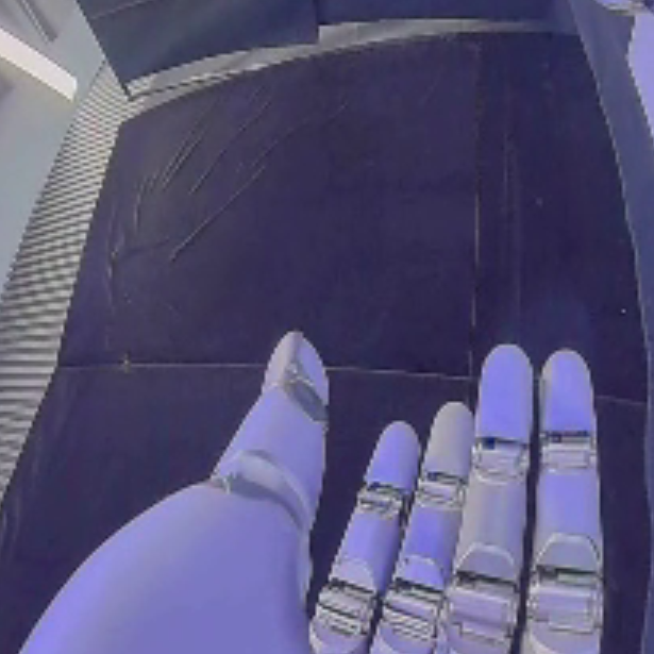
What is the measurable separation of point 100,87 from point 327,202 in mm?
1307

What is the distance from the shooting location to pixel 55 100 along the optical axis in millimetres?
1826

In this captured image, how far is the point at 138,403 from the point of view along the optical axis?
0.87 metres

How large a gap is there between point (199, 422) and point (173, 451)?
70mm

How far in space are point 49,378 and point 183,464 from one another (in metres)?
0.57

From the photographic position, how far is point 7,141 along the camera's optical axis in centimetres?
186.4

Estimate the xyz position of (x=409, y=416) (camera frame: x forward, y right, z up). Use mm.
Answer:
(697, 136, -111)

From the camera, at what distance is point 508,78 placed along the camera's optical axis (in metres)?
0.97

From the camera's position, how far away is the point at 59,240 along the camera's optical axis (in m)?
1.29

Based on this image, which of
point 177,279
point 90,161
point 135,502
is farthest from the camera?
point 90,161

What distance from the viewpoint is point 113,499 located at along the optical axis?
2.583ft

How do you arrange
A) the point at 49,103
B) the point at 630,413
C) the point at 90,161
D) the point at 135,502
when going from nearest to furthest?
the point at 630,413
the point at 135,502
the point at 90,161
the point at 49,103

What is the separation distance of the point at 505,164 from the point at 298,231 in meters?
0.44

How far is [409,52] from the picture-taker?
1.08 meters

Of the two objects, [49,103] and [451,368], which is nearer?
[451,368]

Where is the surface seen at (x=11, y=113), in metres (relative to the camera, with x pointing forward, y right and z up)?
(1.974, -1.637, 1.083)

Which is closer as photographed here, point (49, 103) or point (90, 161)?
point (90, 161)

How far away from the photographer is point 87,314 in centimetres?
105.1

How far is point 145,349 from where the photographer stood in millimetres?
923

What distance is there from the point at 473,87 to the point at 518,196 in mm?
280

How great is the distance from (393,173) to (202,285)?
0.45 m

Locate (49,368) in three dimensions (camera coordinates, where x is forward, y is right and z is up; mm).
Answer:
(1070, -780, -52)

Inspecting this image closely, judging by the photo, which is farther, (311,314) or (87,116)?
(87,116)
